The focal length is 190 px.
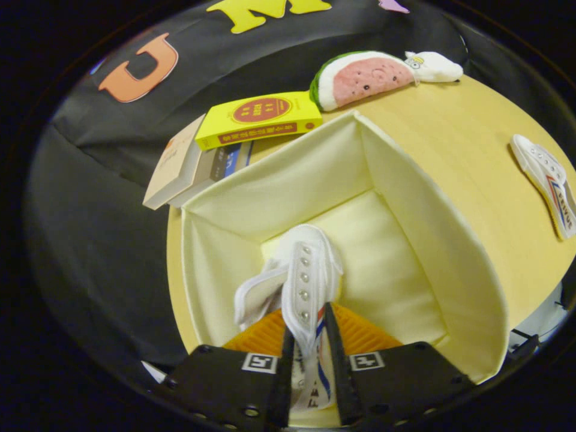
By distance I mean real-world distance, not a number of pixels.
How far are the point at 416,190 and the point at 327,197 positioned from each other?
12.8 centimetres

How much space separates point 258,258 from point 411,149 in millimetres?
327

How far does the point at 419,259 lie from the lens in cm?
18.6

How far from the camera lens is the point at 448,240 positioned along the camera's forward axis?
0.099 meters

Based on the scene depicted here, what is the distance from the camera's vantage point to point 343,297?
220 millimetres

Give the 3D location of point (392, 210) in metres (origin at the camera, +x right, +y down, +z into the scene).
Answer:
(0.133, -0.009, 0.223)

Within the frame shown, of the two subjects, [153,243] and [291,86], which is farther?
[153,243]

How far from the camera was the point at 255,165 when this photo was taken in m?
0.167

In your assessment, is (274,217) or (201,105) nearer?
(274,217)

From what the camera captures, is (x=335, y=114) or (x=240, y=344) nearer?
(x=240, y=344)

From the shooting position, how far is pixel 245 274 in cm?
22.1

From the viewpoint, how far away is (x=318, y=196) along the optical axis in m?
0.232

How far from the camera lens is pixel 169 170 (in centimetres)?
36.1

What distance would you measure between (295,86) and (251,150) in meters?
0.376

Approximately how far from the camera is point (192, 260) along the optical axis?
166 millimetres

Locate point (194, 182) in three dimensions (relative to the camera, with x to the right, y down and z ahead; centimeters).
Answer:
(-19.0, -7.7, 35.2)

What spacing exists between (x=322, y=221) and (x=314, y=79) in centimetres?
36.8

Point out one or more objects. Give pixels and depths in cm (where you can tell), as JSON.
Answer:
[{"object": "yellow table", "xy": [464, 144], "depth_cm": 21.9}, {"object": "white shoe", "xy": [302, 282]}, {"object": "open cream box", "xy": [434, 252]}]
